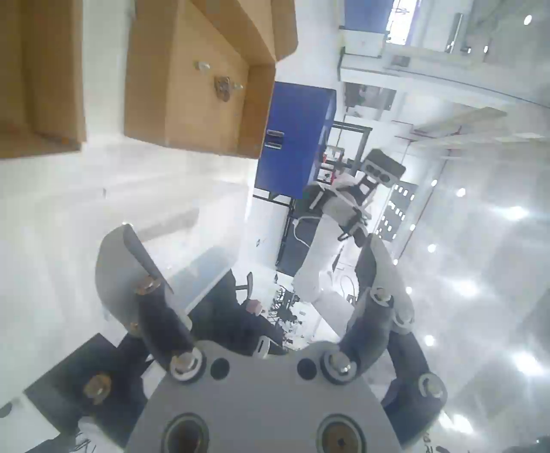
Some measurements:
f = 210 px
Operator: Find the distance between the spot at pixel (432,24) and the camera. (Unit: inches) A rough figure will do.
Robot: 165
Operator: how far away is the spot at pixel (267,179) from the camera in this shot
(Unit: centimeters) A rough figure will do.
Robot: 133
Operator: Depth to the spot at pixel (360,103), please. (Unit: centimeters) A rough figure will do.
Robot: 621
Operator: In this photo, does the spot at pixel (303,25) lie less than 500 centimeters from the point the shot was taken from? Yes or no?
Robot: Yes.
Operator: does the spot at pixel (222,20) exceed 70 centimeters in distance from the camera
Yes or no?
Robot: No.
